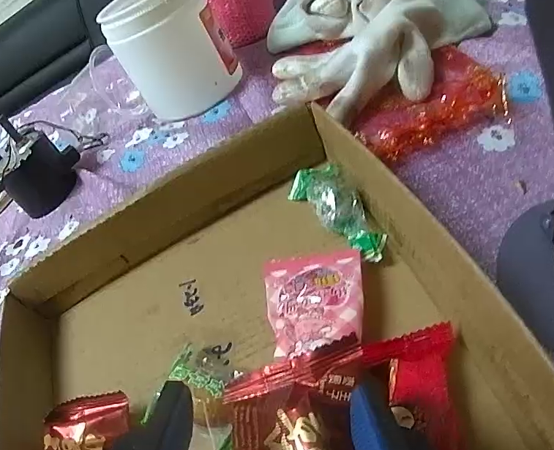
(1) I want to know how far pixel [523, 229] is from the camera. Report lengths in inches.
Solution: About 7.2 in.
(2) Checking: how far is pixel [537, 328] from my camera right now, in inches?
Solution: About 6.0 in.
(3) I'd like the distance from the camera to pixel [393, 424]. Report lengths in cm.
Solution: About 9.2 cm.
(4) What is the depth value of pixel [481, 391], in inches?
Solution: About 5.6 in.
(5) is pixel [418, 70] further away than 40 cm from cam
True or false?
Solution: False.
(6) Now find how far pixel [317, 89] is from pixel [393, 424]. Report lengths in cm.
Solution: About 22.8 cm.
